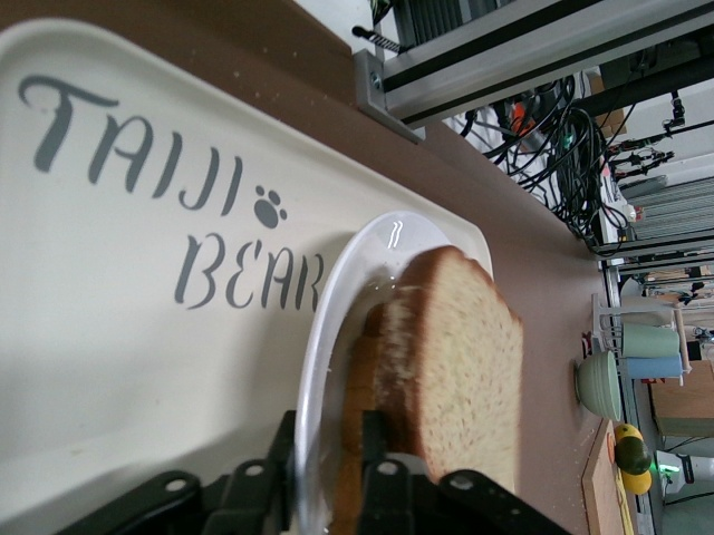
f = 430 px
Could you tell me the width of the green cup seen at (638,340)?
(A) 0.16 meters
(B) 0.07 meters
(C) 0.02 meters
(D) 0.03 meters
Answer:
(B)
